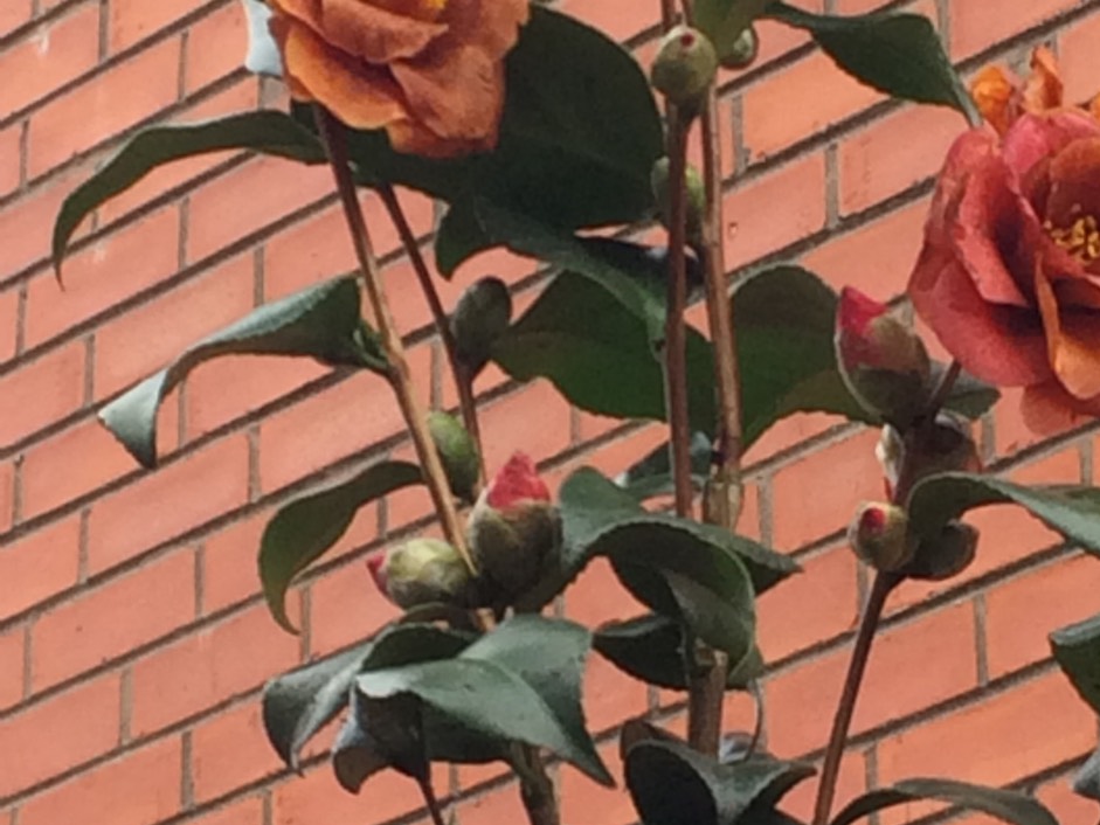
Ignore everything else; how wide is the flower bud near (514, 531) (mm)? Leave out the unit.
23
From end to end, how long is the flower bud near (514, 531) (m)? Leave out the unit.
0.038
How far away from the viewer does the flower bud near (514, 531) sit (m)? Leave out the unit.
1.011
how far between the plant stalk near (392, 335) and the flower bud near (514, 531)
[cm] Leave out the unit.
11.7
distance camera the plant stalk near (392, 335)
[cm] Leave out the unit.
110.7
